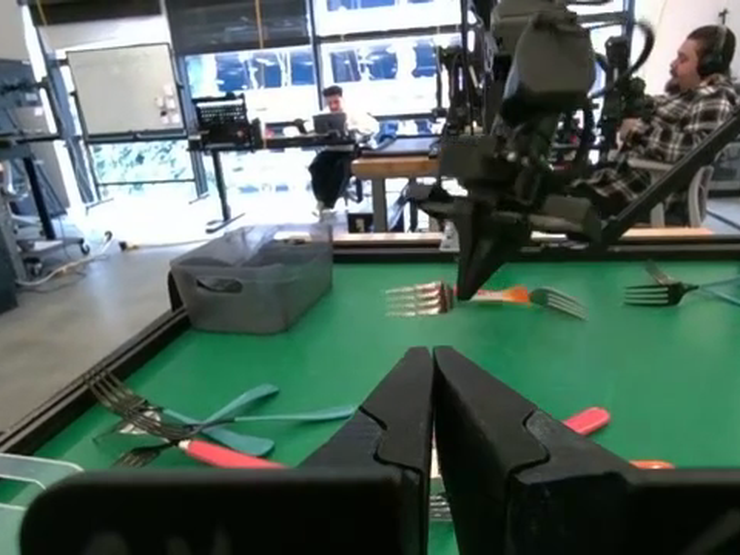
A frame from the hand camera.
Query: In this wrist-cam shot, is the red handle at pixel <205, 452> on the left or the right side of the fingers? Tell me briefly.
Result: Confirmed: left.
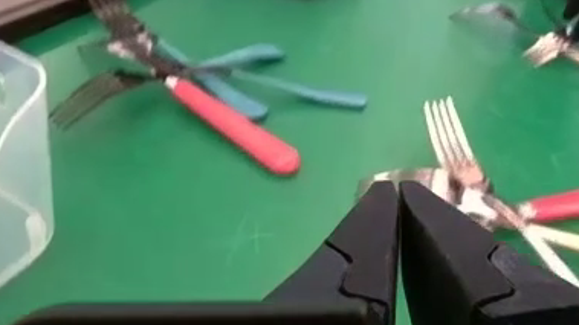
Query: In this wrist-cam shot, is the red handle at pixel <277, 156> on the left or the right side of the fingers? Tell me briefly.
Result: Confirmed: left.
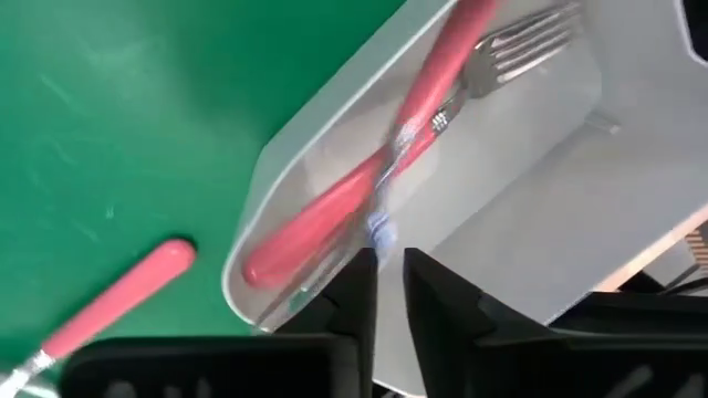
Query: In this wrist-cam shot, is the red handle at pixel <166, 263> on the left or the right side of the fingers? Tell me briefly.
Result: Confirmed: left.
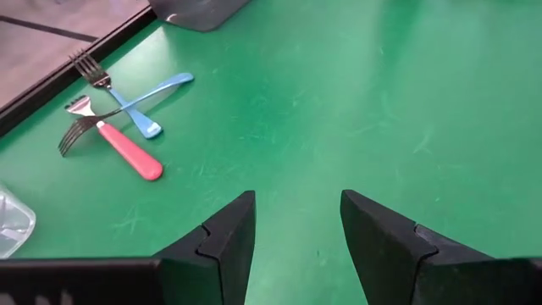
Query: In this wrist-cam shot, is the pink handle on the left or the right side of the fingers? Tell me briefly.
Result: Confirmed: left.
